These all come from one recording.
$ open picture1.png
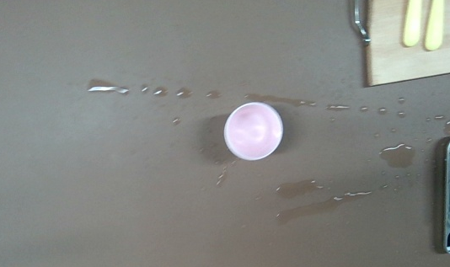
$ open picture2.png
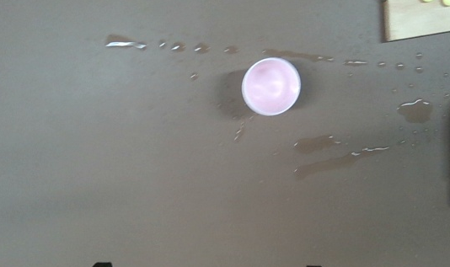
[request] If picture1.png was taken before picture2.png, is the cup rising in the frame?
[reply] Yes
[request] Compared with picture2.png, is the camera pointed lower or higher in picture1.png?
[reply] Higher
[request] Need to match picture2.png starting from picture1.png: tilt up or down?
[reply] Down
